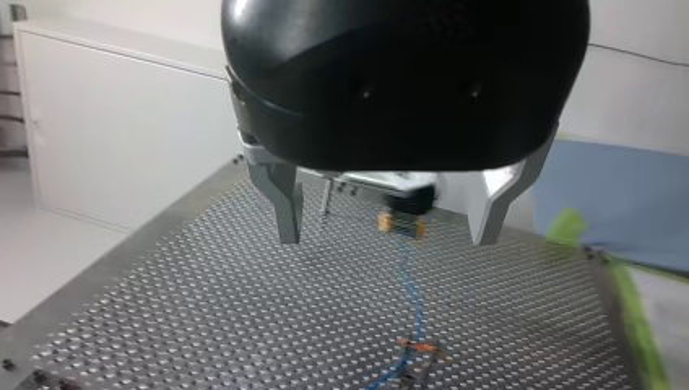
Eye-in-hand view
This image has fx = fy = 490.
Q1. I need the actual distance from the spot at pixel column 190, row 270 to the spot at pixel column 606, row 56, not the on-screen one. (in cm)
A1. 134.9

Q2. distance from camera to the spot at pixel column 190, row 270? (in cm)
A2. 72.7

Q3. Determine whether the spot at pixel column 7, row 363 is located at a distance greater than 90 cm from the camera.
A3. No

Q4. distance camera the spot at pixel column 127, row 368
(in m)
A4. 0.556

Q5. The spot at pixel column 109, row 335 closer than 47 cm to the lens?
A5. No

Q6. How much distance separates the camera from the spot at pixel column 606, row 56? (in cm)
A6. 146.2

